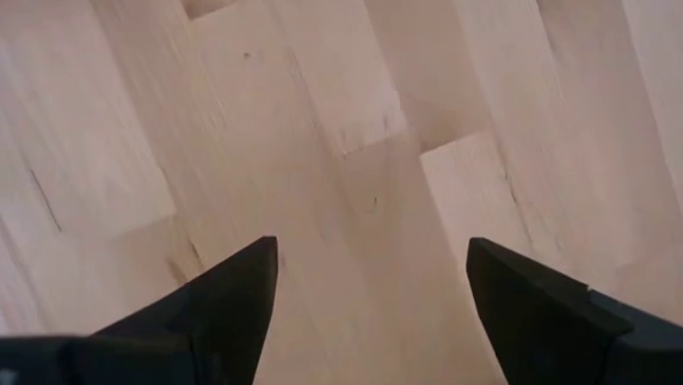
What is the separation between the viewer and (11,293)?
0.729ft

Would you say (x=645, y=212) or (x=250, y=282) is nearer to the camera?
(x=250, y=282)

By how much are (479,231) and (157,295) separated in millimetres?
195

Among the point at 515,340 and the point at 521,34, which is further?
the point at 521,34

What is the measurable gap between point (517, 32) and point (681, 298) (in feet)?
0.647

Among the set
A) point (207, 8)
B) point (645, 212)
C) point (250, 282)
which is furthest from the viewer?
point (645, 212)

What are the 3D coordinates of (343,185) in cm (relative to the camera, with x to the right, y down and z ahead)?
(0.1, -0.4, 22.5)

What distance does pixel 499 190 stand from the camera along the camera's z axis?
23.0 centimetres

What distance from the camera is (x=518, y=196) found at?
9.09 inches

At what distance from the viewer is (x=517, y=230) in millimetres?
233

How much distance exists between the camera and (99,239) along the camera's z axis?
0.726ft

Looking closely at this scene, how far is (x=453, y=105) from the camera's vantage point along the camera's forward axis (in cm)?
22.3

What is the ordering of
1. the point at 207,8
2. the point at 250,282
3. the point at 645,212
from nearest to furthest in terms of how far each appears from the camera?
1. the point at 250,282
2. the point at 207,8
3. the point at 645,212

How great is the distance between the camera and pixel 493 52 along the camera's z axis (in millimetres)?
221

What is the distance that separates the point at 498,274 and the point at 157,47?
0.209m

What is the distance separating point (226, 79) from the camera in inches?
8.48

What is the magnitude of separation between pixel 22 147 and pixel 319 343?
20.3cm

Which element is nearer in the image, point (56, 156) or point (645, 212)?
point (56, 156)

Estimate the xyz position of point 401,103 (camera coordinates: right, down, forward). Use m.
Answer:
(0.034, -0.051, 0.222)

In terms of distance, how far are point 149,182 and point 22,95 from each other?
0.271ft

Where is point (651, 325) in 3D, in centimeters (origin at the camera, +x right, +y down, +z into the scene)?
(4.9, 2.1, 6.0)

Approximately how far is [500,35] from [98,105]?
23.0 cm

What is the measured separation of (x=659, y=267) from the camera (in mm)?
240
